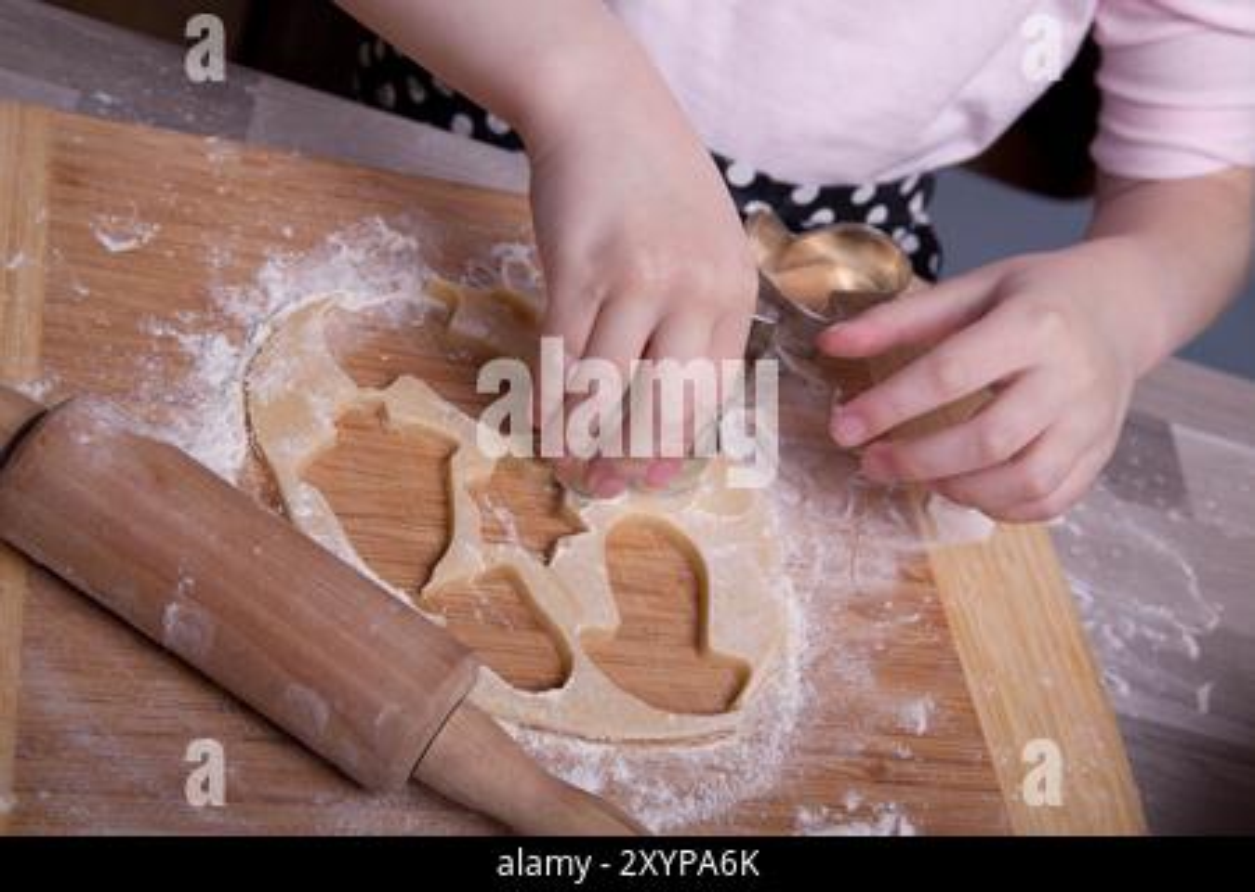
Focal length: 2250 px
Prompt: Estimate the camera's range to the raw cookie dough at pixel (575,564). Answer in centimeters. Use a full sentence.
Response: The photo places the raw cookie dough at pixel (575,564) at a depth of 85.9 cm.

